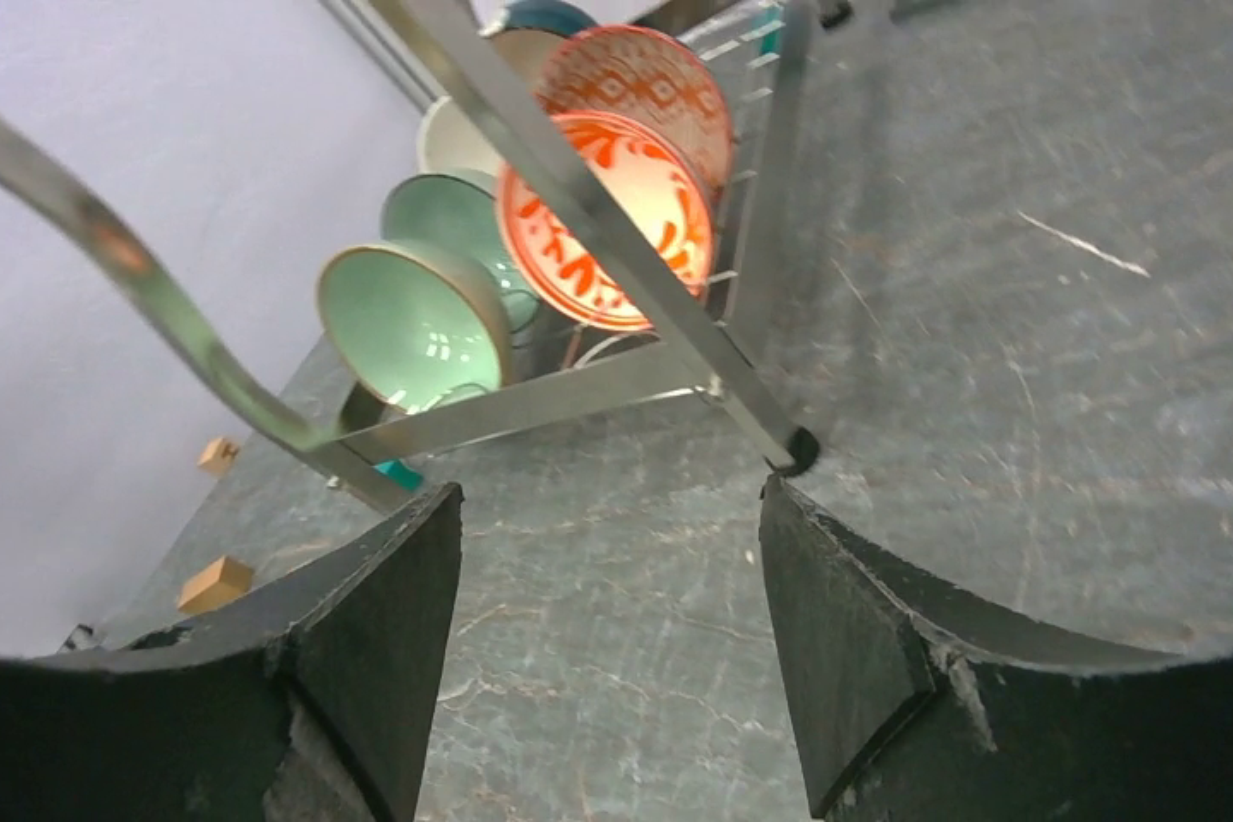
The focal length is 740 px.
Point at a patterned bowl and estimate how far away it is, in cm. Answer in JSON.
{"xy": [619, 69], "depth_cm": 40.8}
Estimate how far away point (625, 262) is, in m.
0.25
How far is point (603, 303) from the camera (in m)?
0.40
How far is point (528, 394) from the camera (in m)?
0.35
